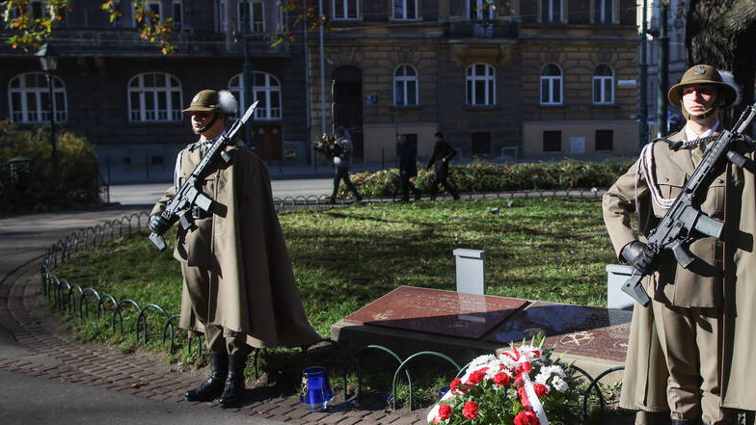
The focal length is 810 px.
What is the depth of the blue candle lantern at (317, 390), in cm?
543.4
